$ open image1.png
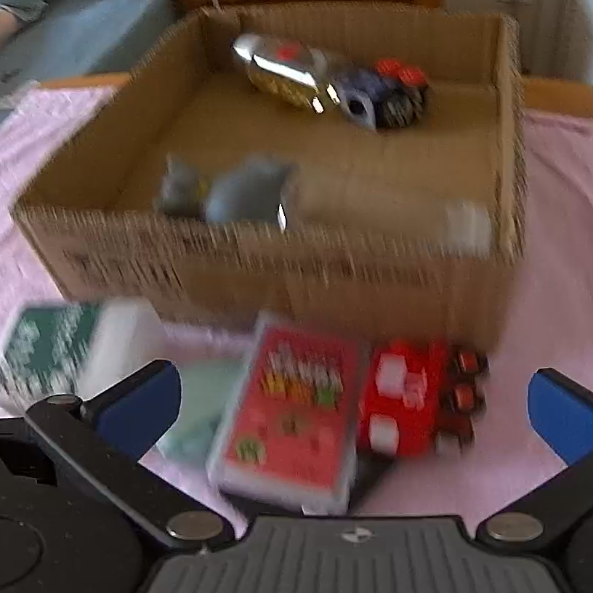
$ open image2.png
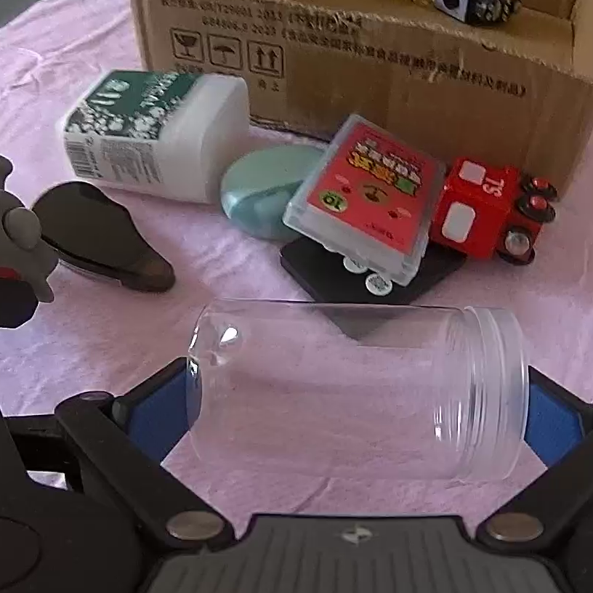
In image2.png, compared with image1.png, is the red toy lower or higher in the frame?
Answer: Higher.
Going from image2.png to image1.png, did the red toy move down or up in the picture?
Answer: Down.
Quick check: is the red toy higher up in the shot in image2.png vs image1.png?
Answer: Yes.
